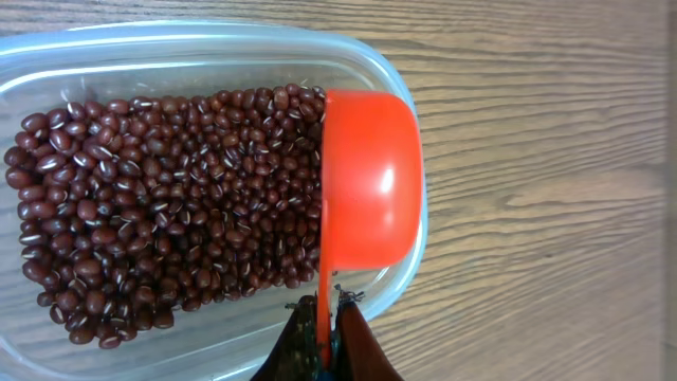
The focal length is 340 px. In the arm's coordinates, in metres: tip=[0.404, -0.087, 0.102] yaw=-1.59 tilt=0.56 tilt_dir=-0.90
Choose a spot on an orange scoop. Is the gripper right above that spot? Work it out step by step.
Orange scoop: at (377, 176)
Spot straight below the gripper: (267, 251)
Offset right in the picture ≈ 0.012 m
Offset up in the picture ≈ 0.039 m
Picture right, in the arm's axes = (cos(yaw), sin(yaw)) = (cos(-1.59), sin(-1.59)) = (-0.019, -1.000)
Picture up, in the arm's axes = (-sin(yaw), cos(yaw)) = (1.000, -0.019)
Move = offset right * picture right + offset up * picture up = 0.012 * (-0.019, -1.000) + 0.039 * (1.000, -0.019) = (0.039, -0.013) m
Goal = tip + move = (0.404, -0.087) + (0.039, -0.013) = (0.443, -0.100) m
Distance to move = sqrt(0.039^2 + (-0.013)^2) = 0.041 m
Lined up (within 0.02 m)? 0.041 >= 0.02, so no
